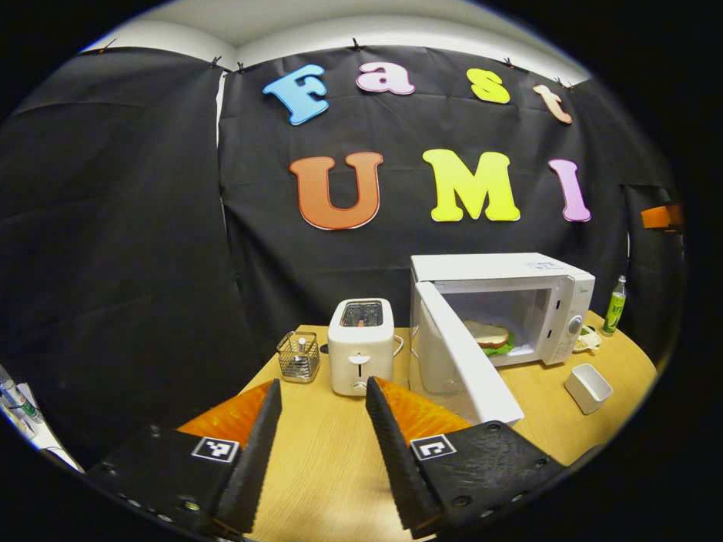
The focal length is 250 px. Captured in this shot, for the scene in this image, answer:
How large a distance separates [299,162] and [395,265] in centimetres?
49.1

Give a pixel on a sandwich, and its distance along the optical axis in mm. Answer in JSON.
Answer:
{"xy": [490, 336], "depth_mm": 448}

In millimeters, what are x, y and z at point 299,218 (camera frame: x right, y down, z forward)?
(-191, -192, 745)

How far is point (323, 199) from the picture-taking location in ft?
2.421

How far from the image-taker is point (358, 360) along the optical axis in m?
0.374

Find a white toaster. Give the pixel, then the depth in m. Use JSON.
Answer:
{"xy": [362, 344], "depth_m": 0.376}

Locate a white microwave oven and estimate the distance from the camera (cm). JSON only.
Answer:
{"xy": [507, 266], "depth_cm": 46.1}

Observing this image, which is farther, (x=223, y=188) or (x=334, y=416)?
(x=223, y=188)

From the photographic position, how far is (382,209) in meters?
0.745

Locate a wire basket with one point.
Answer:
[299,356]

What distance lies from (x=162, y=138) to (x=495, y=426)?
0.942 metres

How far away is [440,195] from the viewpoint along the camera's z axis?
73.4 centimetres

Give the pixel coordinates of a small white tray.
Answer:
(588,386)

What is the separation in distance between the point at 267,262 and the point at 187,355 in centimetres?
43.9

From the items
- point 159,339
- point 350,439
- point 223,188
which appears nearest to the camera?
point 350,439

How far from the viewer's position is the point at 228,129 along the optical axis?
68.1cm

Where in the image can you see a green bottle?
(614, 306)

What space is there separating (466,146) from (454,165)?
10.5 centimetres

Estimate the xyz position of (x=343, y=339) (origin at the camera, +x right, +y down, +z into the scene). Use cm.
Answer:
(-2.8, 12.5, 38.2)

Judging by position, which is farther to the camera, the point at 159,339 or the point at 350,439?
the point at 159,339

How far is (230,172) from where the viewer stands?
71.0 cm

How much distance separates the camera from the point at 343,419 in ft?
1.142

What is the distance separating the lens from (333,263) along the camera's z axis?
765 mm
